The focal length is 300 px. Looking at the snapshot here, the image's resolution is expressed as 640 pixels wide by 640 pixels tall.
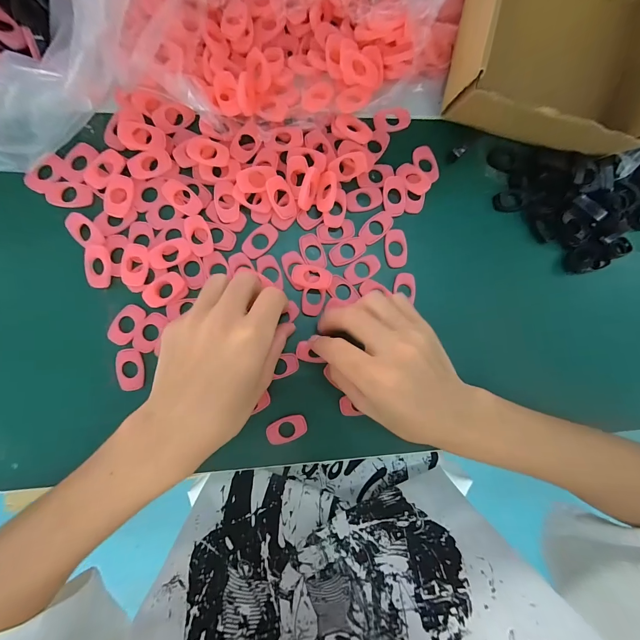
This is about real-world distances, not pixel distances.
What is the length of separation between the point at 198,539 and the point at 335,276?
0.26 metres

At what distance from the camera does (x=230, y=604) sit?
244mm

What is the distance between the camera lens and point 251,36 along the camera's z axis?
0.25 meters

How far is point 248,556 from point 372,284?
0.923 feet

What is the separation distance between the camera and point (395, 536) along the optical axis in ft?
0.87

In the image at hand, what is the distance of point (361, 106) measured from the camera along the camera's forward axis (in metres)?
0.25

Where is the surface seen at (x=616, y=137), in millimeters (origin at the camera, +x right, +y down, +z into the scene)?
(228, -141, 230)

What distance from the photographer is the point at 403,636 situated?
0.22 m

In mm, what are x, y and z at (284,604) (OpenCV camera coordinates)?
(-30, 242, 254)

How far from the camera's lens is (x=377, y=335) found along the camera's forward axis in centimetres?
19.1

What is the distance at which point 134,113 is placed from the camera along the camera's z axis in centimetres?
23.5

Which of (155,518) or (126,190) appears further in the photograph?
(155,518)

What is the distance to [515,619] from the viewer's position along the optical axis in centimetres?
19.6

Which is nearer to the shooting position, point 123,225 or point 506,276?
point 123,225

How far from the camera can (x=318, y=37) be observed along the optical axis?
25.3 centimetres

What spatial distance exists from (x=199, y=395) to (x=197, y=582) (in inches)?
7.15

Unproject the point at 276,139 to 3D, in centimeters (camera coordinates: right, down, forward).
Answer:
(-3.6, -14.8, 24.6)

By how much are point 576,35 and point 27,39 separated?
47.2 centimetres

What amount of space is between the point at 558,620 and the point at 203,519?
28.1 centimetres

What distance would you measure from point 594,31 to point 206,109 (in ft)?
1.17

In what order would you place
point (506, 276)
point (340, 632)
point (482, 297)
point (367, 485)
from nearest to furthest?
point (340, 632)
point (367, 485)
point (506, 276)
point (482, 297)

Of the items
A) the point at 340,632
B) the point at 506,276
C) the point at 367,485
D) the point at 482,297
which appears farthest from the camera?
the point at 482,297

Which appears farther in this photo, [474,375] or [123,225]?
[474,375]
